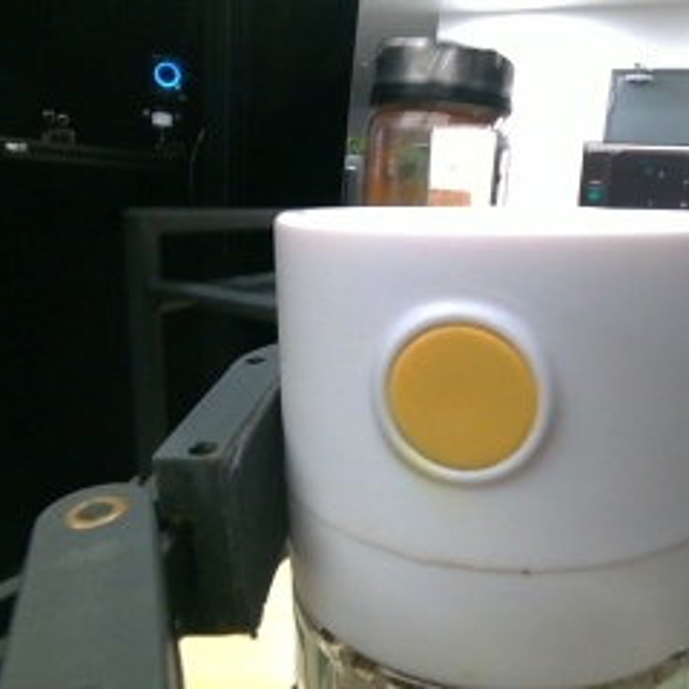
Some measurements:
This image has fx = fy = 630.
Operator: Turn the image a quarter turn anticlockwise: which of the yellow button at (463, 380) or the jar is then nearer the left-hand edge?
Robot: the jar
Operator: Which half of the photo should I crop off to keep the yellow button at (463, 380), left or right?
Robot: left
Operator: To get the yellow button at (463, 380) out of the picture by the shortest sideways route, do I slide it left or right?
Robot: right
